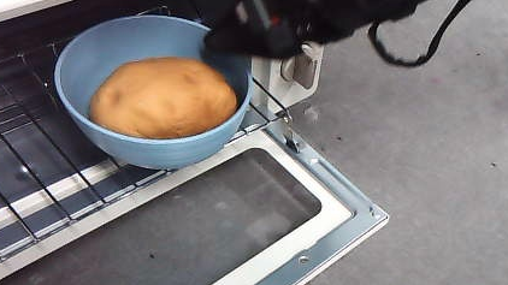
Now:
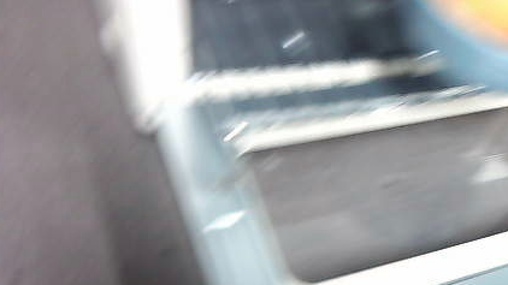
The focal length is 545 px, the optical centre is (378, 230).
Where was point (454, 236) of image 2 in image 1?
[215, 279]
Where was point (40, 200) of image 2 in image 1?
out of view
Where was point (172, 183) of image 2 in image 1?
out of view
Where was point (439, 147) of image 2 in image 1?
[186, 209]
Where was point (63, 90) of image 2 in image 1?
out of view
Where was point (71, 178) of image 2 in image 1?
out of view
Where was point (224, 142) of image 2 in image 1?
out of view
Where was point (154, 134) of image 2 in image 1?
out of view
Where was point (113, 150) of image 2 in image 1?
out of view
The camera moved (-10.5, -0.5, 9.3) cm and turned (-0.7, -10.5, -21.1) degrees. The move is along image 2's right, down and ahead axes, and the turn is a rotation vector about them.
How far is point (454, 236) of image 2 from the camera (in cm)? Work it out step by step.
In image 1: (215, 279)
Lens distortion: small
Corrected for the turn = (215, 279) rotated by (0.7, 10.5, 21.1) degrees = (312, 229)
Shift in x = 312 − 454 = -142 px
Pixels from centre = 312 − 378 = -66 px
Depth = (focal length × move right − pixels from centre × move ahead) ÷ shift = (545 × (-10.5) − (-66) × 9.3) ÷ (-142) = (-5722.5 − (-613.8)) ÷ (-142) = -5108.7 ÷ (-142) = 36.0 cm
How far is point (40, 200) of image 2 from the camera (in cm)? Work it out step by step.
In image 1: out of view, so can't triangulate
Estimated depth ≈ 29.9 cm
